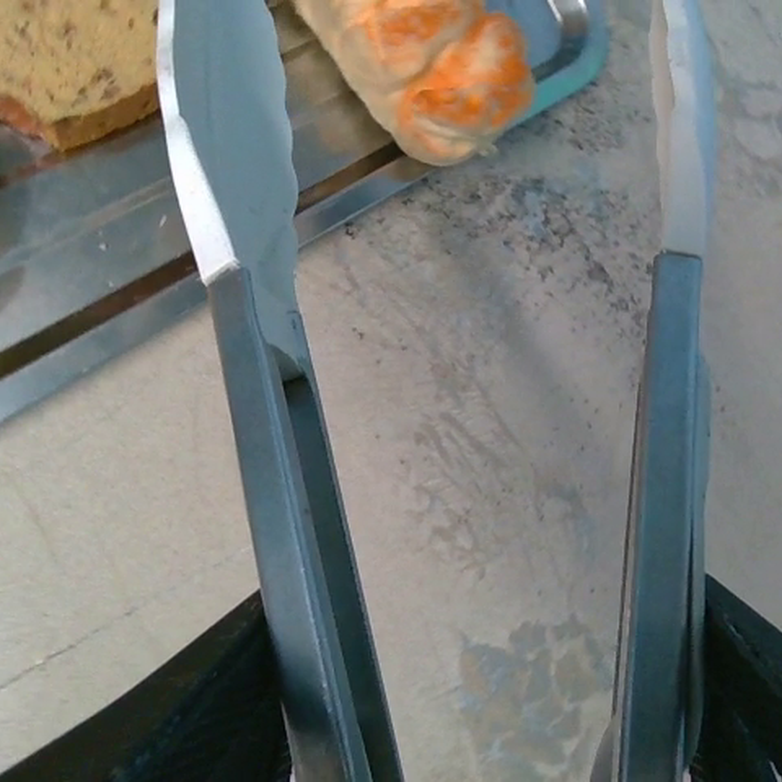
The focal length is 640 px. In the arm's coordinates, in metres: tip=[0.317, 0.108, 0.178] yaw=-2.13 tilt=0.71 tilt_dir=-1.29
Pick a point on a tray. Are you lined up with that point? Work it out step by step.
Tray: at (79, 245)
Spot straight below the gripper: (489, 604)
Offset right in the picture ≈ -0.064 m
Offset up in the picture ≈ 0.085 m
Picture right, in the arm's axes = (cos(yaw), sin(yaw)) = (cos(-2.13), sin(-2.13)) = (-0.531, -0.848)
Picture up, in the arm's axes = (-sin(yaw), cos(yaw)) = (0.848, -0.531)
Move = offset right × picture right + offset up × picture up = -0.064 × (-0.531, -0.848) + 0.085 × (0.848, -0.531) = (0.106, 0.009) m
New position = tip + move = (0.317, 0.108) + (0.106, 0.009) = (0.423, 0.117) m
Length of the move = √(0.106² + 0.009²) = 0.106 m
Lined up (within 0.02 m)? 0.106 ≥ 0.02, so no
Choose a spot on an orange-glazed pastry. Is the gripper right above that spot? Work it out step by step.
Orange-glazed pastry: at (437, 69)
Spot straight below the gripper: (489, 604)
Offset right in the picture ≈ 0.048 m (measured parallel to the ground, though from here the point appears left of the landing spot)
Offset up in the picture ≈ 0.149 m
Picture right, in the arm's axes = (cos(yaw), sin(yaw)) = (cos(-2.13), sin(-2.13)) = (-0.531, -0.848)
Picture up, in the arm's axes = (-sin(yaw), cos(yaw)) = (0.848, -0.531)
Move = offset right × picture right + offset up × picture up = 0.048 × (-0.531, -0.848) + 0.149 × (0.848, -0.531) = (0.101, -0.120) m
New position = tip + move = (0.317, 0.108) + (0.101, -0.120) = (0.418, -0.012) m
Length of the move = √(0.101² + (-0.120)²) = 0.157 m
Lined up (within 0.02 m)? 0.157 ≥ 0.02, so no
